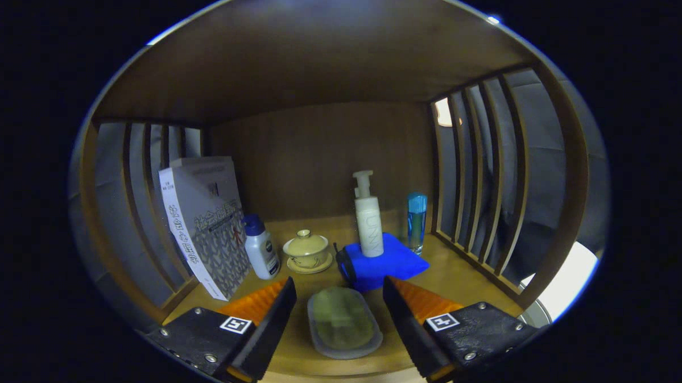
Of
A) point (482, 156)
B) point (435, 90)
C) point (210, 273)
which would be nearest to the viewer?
point (210, 273)

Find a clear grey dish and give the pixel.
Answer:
[344,323]

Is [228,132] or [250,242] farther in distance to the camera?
[228,132]

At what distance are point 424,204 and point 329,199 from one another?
7.76 inches

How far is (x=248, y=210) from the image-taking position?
39.3cm

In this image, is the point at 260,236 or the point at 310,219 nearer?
the point at 260,236

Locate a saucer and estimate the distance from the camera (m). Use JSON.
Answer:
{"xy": [314, 270], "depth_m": 0.298}

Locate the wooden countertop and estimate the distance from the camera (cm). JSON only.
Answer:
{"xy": [457, 269], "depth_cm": 25.6}

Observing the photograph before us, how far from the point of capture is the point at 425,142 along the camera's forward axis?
381mm

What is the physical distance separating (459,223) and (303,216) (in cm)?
33.0

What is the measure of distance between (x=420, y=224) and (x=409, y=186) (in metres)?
0.119

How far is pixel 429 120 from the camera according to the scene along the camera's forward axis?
36.3 cm

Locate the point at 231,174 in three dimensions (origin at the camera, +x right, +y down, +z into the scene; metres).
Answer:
(-0.208, -0.040, 0.311)

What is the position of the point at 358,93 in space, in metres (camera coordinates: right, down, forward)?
(0.033, -0.216, 0.311)

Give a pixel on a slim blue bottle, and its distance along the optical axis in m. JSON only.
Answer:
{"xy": [416, 221], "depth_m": 0.312}

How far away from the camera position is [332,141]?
375 mm

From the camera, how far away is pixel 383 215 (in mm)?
410

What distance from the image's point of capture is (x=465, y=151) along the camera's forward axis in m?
0.277

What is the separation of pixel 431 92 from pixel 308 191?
352 mm

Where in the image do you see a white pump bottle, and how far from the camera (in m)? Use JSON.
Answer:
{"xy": [367, 223], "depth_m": 0.320}

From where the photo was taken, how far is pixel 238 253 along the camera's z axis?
28.8 cm

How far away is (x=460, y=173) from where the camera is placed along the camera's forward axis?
290mm

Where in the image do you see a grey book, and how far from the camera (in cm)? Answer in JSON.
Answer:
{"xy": [206, 223], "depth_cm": 21.9}
